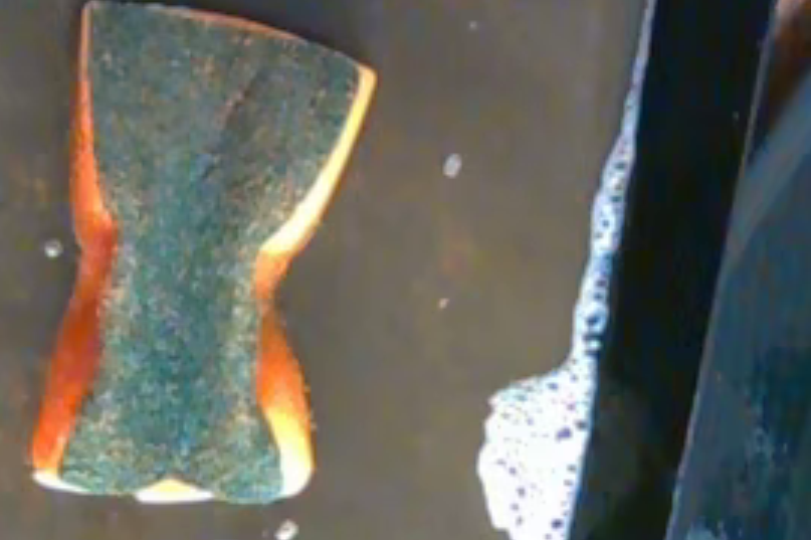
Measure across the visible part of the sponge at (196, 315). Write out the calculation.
True span ≈ 8.9 cm
Edges: (175, 499), (231, 20)
Span in pixels = √((231 - 175)² + (499 - 20)²) = 482 px
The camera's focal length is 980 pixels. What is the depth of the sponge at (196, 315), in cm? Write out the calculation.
Distance from the camera = focal length · true span / span in pixels = 980 · 8.9 / 482 = 18.1 cm
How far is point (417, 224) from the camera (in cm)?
20.9
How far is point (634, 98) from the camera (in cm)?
20.9
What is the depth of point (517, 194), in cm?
21.0
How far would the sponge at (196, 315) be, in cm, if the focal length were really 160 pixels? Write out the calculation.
Distance from the camera = focal length · true span / span in pixels = 160 · 8.9 / 482 = 3.0 cm
